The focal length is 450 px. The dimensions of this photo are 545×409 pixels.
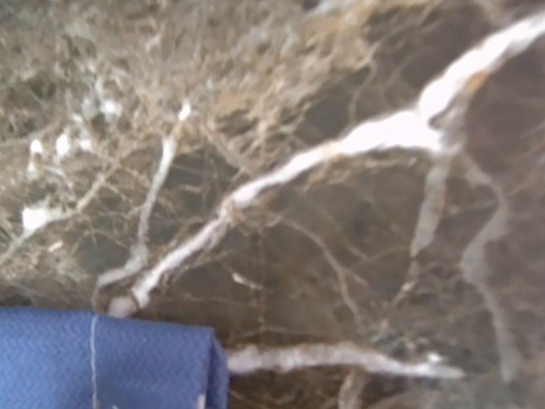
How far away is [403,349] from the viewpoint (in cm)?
10.1

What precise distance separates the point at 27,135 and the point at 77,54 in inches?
0.93

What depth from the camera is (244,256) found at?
0.105 m

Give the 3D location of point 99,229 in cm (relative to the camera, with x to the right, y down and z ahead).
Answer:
(-4.4, 0.6, 10.7)

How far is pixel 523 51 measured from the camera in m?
0.108

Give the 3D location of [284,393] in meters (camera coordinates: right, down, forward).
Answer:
(0.002, 0.039, 0.101)

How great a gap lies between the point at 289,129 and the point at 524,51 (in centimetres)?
4.5

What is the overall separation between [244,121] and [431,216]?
4.4 centimetres

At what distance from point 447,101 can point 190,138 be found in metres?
0.054

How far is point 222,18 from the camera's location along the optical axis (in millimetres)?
112

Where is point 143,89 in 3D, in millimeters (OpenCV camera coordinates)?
(-32, -26, 111)

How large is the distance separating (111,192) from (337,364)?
6.5 centimetres

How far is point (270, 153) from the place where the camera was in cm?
10.8

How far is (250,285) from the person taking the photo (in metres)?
0.104

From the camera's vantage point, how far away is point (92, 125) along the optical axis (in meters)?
0.110

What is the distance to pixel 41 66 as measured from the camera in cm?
11.3

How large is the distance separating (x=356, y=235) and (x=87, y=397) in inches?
2.74

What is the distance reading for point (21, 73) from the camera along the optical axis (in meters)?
0.113
